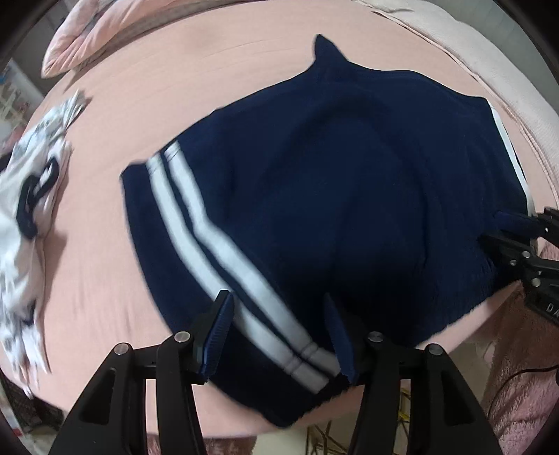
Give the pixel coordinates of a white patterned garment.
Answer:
(24, 195)

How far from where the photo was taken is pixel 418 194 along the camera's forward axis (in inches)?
5.18

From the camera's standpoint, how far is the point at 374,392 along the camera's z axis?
0.049 meters

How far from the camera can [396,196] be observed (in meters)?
0.133

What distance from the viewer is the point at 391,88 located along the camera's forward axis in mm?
153

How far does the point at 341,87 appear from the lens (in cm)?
15.2

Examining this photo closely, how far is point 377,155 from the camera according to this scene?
0.457 ft

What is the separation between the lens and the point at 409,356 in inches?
2.62

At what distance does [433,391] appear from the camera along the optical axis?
4.3 centimetres
